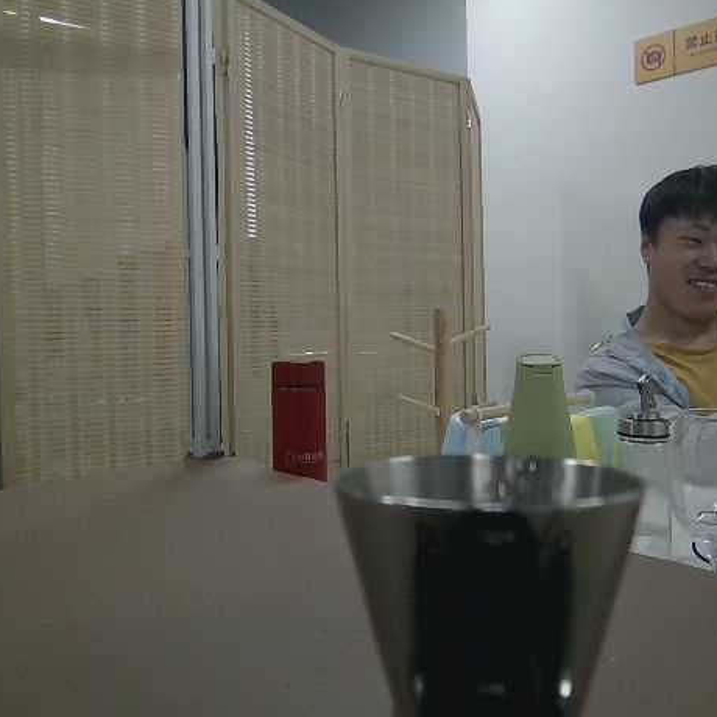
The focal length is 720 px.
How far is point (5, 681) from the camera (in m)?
0.337
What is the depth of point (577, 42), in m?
2.632
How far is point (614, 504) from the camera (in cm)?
22.5
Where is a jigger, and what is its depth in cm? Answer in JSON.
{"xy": [488, 557], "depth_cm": 21.3}
